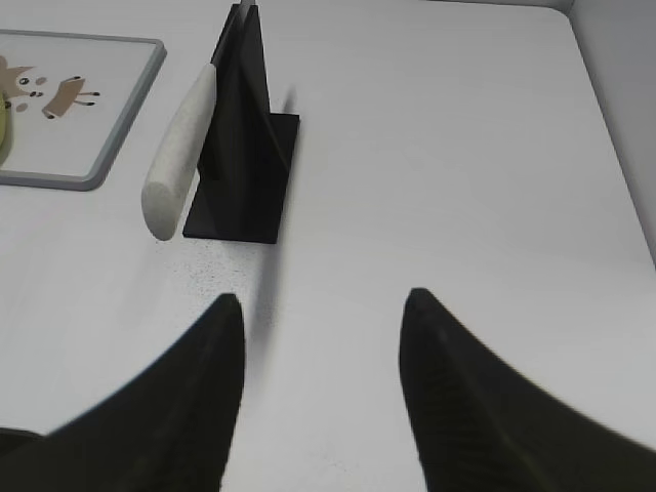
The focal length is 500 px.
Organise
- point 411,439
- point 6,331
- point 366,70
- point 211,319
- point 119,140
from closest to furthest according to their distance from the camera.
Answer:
point 211,319 → point 411,439 → point 6,331 → point 119,140 → point 366,70

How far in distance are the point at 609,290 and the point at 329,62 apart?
365 mm

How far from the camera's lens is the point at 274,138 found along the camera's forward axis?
17.10 inches

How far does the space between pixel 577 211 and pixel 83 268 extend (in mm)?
420

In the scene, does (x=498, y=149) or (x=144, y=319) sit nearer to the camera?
(x=144, y=319)

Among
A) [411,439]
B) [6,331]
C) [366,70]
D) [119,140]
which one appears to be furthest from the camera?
[366,70]

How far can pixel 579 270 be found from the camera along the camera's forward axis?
0.410 metres

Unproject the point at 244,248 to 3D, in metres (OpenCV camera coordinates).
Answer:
(-0.071, 0.018, 0.419)

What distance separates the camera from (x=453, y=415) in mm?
86

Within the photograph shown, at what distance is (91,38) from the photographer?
581 millimetres

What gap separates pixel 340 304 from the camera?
1.276ft

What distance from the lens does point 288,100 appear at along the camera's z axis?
530mm

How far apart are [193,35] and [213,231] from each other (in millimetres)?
292

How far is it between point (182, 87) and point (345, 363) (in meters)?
0.347

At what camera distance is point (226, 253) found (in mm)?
416

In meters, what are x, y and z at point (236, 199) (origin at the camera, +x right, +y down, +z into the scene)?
(-0.074, -0.022, 0.397)

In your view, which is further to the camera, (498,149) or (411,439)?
(498,149)

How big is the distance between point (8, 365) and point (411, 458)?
11.23 inches

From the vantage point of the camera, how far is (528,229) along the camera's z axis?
434 millimetres

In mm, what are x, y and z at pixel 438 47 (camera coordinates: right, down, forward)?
(125, -209, 587)

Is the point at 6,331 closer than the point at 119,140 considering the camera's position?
Yes

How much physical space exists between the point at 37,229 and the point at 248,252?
0.592 ft

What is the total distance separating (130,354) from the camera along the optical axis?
363 millimetres
